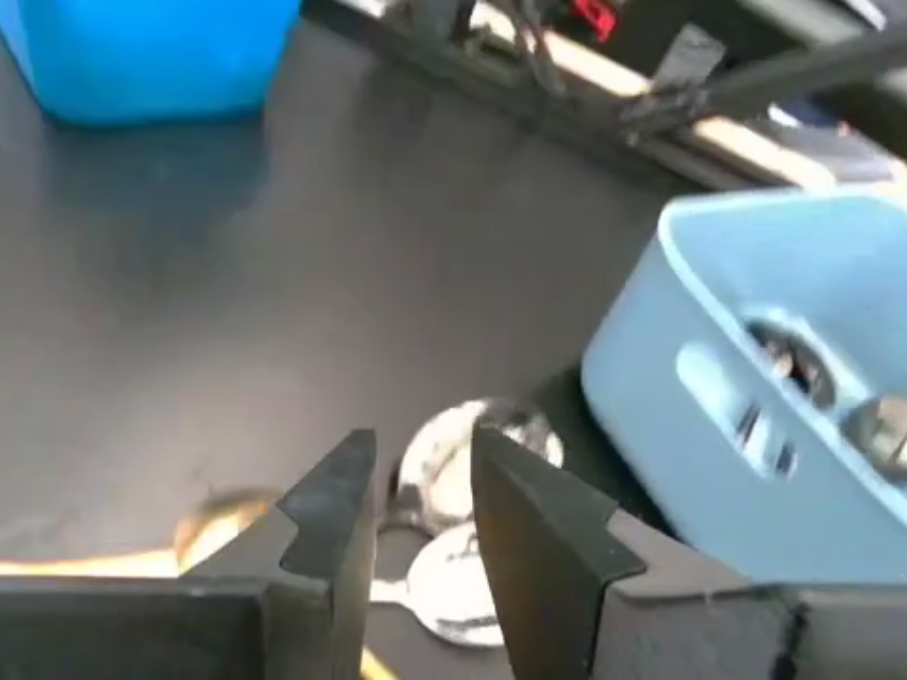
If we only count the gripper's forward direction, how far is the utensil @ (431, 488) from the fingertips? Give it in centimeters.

7.8 centimeters ahead.

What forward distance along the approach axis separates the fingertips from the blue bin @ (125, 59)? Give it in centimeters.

About 18.4 centimeters, forward only.

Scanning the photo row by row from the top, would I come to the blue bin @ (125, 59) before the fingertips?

Yes.

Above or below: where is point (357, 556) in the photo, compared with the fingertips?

Point (357, 556) appears below the fingertips in the photo.

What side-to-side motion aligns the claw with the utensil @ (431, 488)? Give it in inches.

Roughly 0.5 inches to the right for the utensil @ (431, 488).

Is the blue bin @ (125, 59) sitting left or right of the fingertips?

Going by the photo, left.

